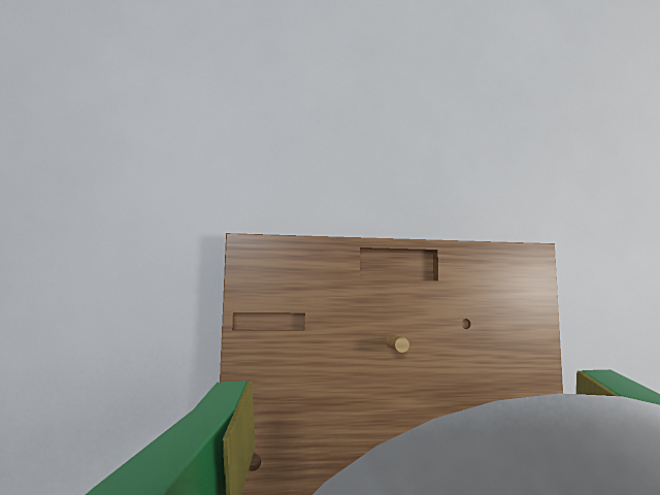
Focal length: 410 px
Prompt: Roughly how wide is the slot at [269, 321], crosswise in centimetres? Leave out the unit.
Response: 1

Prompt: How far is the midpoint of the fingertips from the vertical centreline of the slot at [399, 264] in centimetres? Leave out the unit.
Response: 6

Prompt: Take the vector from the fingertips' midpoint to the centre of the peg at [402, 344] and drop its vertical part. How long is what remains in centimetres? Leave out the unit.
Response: 2

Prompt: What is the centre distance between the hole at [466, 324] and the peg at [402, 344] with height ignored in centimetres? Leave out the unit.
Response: 4

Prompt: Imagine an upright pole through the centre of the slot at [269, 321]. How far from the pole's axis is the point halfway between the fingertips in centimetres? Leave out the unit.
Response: 5

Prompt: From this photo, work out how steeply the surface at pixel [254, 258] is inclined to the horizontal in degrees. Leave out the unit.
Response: 0

